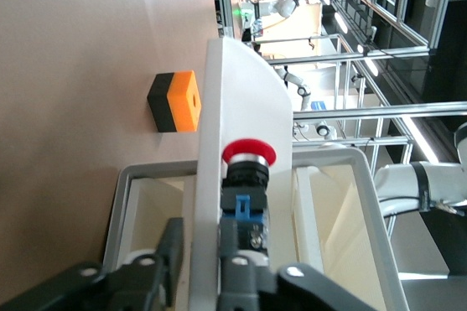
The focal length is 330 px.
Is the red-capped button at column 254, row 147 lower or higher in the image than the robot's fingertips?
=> higher
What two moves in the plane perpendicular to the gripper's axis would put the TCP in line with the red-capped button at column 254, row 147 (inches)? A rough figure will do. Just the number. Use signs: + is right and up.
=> (1, 2)
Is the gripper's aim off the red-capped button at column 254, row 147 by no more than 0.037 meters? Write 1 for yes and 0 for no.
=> 0
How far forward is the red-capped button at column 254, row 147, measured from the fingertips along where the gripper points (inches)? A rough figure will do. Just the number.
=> 2
